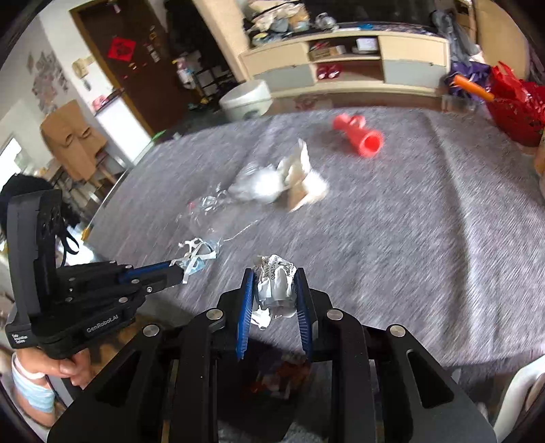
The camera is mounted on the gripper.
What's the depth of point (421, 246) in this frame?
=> 16.8 centimetres
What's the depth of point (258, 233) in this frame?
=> 24.7 centimetres
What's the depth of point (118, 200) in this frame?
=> 49.3 centimetres
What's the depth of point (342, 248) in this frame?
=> 20.0 centimetres
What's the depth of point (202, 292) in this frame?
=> 22.4 centimetres
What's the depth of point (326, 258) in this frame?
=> 20.0 centimetres
